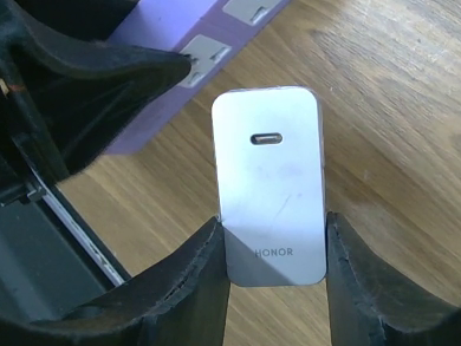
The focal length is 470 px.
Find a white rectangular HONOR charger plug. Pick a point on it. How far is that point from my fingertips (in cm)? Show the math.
Where the fingertips would meet: at (279, 224), depth ≈ 14.9 cm
White rectangular HONOR charger plug: at (267, 130), depth ≈ 12.8 cm
Ahead = object depth - fingertip depth = 12.8 - 14.9 = -2.1 cm
Right of the fingertips ≈ -0.2 cm
Down from the fingertips ≈ -2.8 cm
Total distance = √(ahead² + right² + down²) = √((-2.1)² + (-0.2)² + (-2.8)²) = 3.5 cm
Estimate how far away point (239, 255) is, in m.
0.133
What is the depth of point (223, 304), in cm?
13.2
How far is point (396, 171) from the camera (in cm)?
22.4
